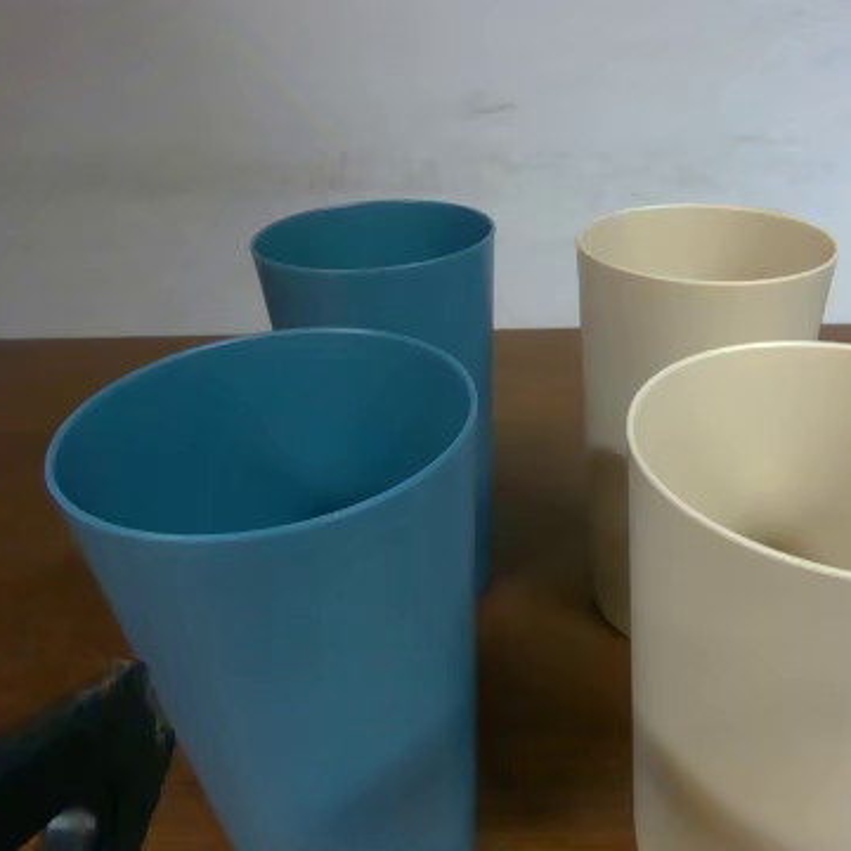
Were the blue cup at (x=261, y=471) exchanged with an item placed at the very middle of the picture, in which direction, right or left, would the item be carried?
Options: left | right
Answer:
left
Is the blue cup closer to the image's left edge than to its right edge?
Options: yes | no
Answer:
yes
